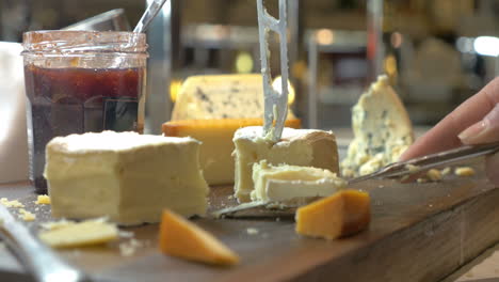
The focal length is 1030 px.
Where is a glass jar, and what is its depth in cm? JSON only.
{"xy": [80, 87], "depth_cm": 67.5}
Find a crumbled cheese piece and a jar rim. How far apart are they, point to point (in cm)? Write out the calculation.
Crumbled cheese piece: pixel (377, 130), depth ≈ 85.6 cm
Jar rim: pixel (83, 42), depth ≈ 67.3 cm
Gap in the image plane ≈ 22.2 cm
Depth gap = 85.6 − 67.3 = 18.3 cm
Distance = √(gap in the image plane² + depth gap²) = √(22.2² + 18.3²) = 28.8 cm
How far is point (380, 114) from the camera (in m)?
0.857
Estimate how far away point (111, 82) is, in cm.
68.1
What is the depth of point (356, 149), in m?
0.866
